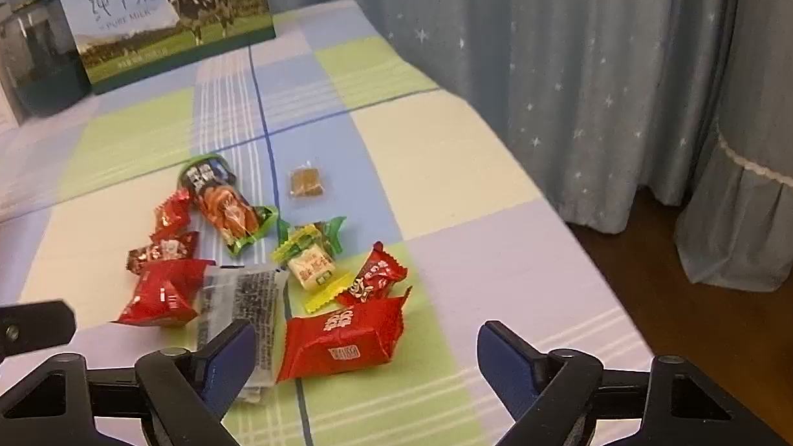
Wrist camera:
The width across the red candy at (358, 336) works out to 2.9 centimetres.
The segment joining the red packet at (167, 286) and the red candy at (358, 336) has a length of 11.5 centimetres.
Weighing the red packet at (167, 286) against the red candy at (358, 336) for camera distance, the nearer is the red candy.
Measured along its longest side, the red candy at (358, 336) is about 5.9 centimetres.
